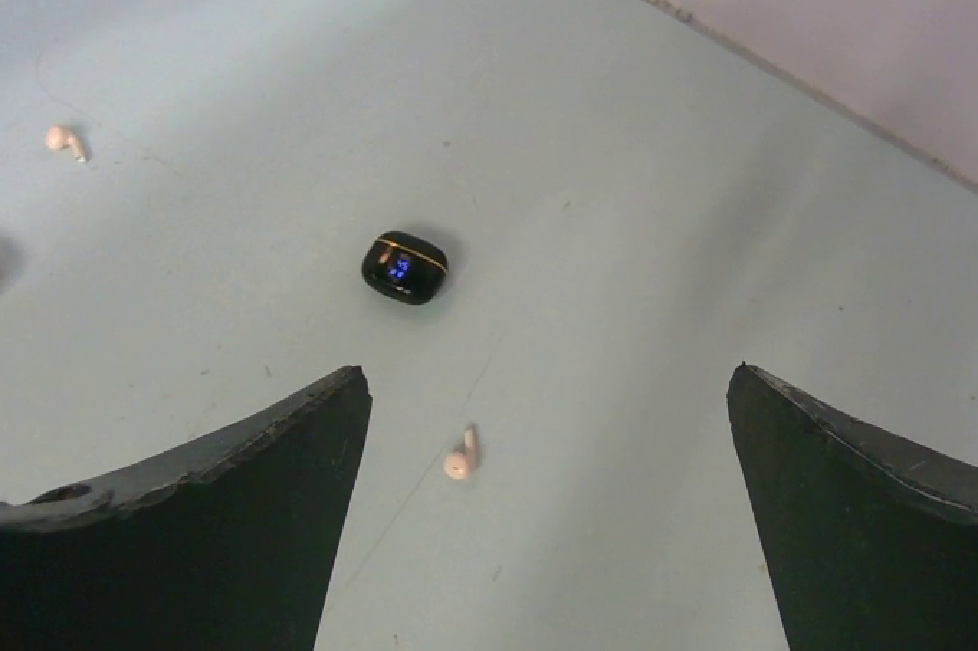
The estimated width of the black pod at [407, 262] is 5 centimeters.
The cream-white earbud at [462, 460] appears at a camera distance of 37 centimeters.
